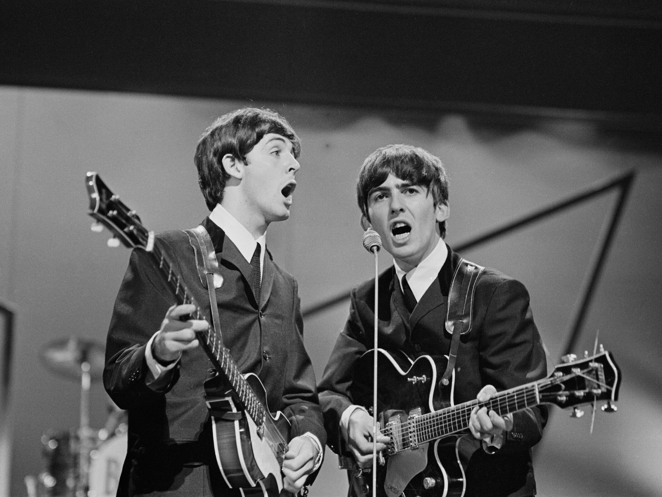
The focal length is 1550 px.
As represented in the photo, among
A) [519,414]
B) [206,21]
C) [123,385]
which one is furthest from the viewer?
[206,21]

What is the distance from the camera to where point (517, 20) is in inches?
404

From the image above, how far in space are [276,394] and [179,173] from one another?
15.7ft

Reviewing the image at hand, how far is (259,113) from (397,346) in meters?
1.11

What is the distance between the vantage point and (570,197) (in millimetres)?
10574

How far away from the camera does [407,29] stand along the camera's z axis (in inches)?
401

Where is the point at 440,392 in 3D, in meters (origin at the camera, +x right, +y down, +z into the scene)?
(0.42, 0.56, 5.99)

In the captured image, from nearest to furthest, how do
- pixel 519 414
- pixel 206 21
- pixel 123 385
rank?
pixel 123 385 < pixel 519 414 < pixel 206 21

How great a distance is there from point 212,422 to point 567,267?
5.92 meters

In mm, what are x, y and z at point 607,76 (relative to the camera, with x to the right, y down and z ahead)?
(1853, -1154, 10379)

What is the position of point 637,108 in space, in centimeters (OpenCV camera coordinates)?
(208, -95, 1051)

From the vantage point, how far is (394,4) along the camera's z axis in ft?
33.3

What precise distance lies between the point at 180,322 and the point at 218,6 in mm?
5690

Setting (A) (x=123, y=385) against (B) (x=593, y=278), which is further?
(B) (x=593, y=278)

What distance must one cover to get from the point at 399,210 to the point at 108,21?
3922mm

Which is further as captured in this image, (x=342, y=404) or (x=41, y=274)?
(x=41, y=274)

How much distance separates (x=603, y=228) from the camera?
10520mm

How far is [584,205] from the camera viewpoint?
415 inches

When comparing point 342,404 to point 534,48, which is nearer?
point 342,404

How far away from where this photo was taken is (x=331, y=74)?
10.1 meters

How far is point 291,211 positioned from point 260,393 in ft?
16.2

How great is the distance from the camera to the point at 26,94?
1026 cm

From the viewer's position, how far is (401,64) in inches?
400
